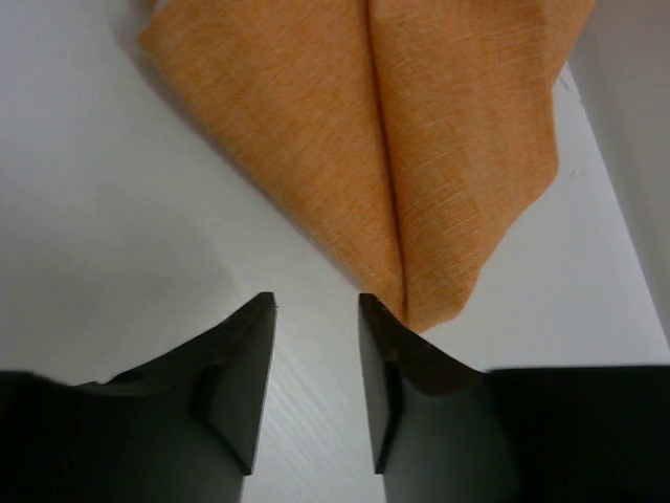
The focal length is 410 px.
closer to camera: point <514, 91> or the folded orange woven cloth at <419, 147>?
folded orange woven cloth at <419, 147>
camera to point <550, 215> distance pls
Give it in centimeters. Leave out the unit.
36.0
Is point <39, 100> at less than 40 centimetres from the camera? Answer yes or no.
Yes
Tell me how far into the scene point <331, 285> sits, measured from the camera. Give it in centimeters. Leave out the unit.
23.5
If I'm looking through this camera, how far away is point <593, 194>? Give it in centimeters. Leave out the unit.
40.6
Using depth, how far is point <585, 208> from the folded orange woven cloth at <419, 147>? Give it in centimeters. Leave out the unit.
25.8
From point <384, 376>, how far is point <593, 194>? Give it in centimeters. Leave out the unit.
41.9
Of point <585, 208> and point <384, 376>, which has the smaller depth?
point <384, 376>
